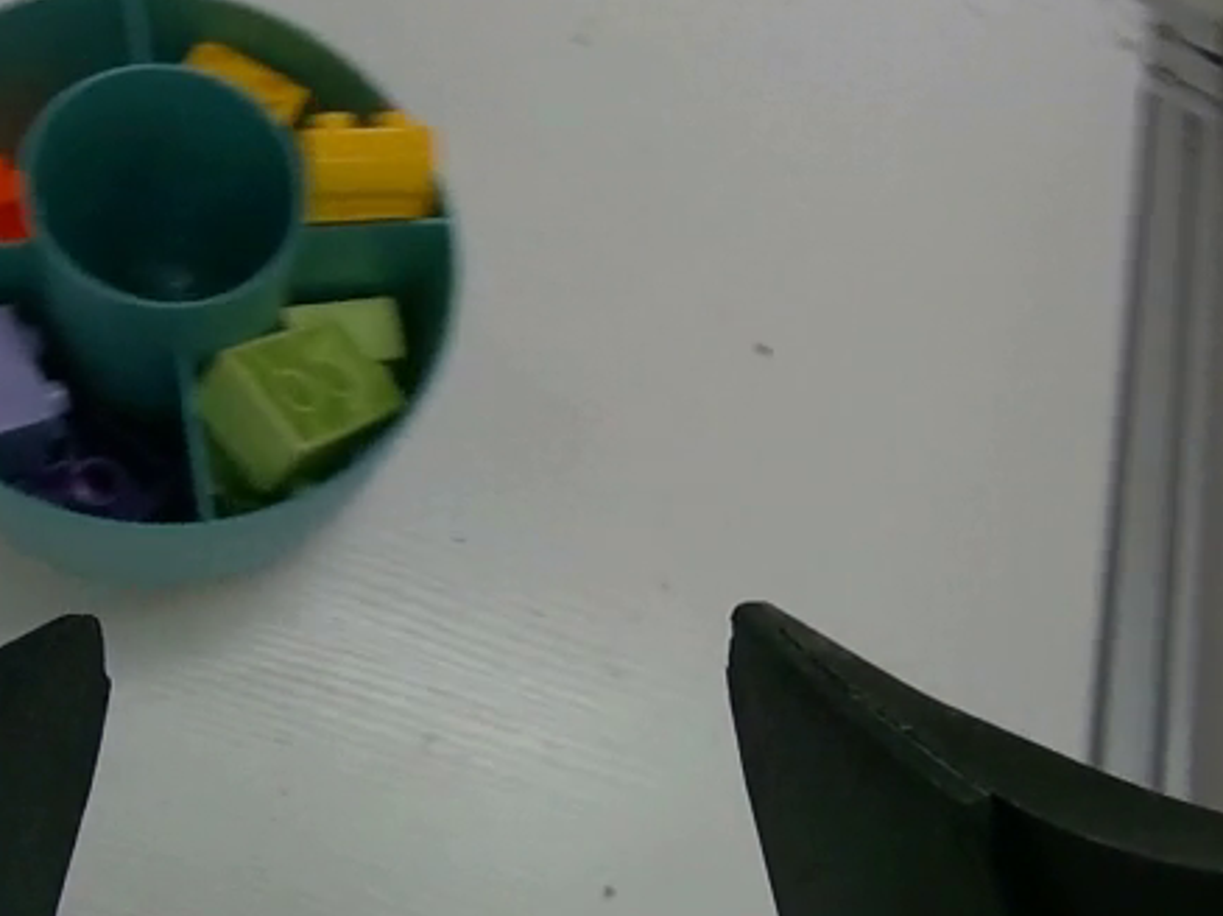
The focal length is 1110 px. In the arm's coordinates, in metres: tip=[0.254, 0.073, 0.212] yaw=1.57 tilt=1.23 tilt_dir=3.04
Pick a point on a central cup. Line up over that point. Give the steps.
Central cup: at (160, 174)
Where the gripper would land: (266, 770)
Offset right in the picture ≈ -0.042 m
Offset up in the picture ≈ 0.140 m
Picture right, in the arm's axes = (cos(yaw), sin(yaw)) = (cos(1.57), sin(1.57)) = (0.001, 1.000)
Picture up, in the arm's axes = (-sin(yaw), cos(yaw)) = (-1.000, 0.001)
Move = offset right * picture right + offset up * picture up = -0.042 * (0.001, 1.000) + 0.140 * (-1.000, 0.001) = (-0.140, -0.042) m
Goal = tip + move = (0.254, 0.073) + (-0.140, -0.042) = (0.114, 0.031) m
Distance to move = sqrt((-0.140)^2 + (-0.042)^2) = 0.146 m
Already lined up (within 0.02 m)? 0.146 >= 0.02, so no
